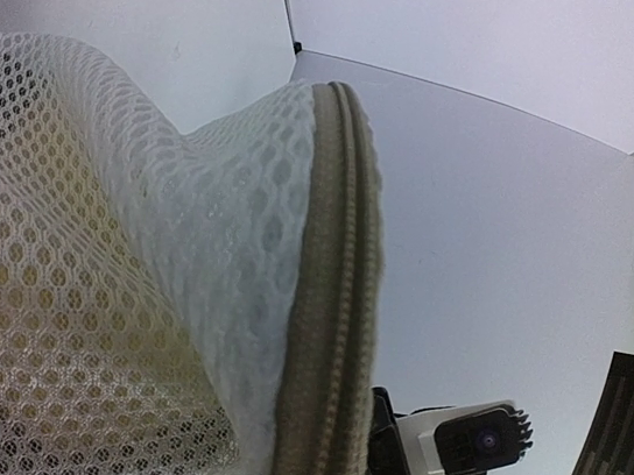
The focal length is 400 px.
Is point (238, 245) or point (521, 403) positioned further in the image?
point (521, 403)

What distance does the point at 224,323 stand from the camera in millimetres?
86

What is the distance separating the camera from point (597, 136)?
83.7cm

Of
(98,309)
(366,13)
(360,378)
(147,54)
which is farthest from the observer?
(366,13)

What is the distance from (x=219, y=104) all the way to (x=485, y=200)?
61.8 centimetres

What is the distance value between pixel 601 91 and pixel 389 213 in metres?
0.553

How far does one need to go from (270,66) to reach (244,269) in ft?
2.189

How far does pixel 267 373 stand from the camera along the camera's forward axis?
7.8 centimetres

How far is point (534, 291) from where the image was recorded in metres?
0.818

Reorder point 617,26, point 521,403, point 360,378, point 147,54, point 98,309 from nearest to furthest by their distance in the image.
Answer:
point 360,378, point 98,309, point 147,54, point 617,26, point 521,403

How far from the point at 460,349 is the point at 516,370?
0.510 ft

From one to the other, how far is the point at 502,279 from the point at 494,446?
2.326 ft

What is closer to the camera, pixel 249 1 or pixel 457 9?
pixel 249 1

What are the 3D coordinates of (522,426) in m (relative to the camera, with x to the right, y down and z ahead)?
(0.114, 0.106, 0.185)

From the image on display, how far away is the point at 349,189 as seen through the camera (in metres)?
0.086

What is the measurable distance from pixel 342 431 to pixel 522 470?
1.021 metres

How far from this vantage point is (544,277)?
819mm

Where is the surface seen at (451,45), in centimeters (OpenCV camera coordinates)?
(27.4, -38.9, 71.5)

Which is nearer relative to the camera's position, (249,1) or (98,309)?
(98,309)

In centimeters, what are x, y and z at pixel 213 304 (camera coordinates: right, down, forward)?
(-2.4, 1.5, 8.8)

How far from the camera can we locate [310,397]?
0.241 ft

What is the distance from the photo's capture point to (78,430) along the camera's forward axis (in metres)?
0.109

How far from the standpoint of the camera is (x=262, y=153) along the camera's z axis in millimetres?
94
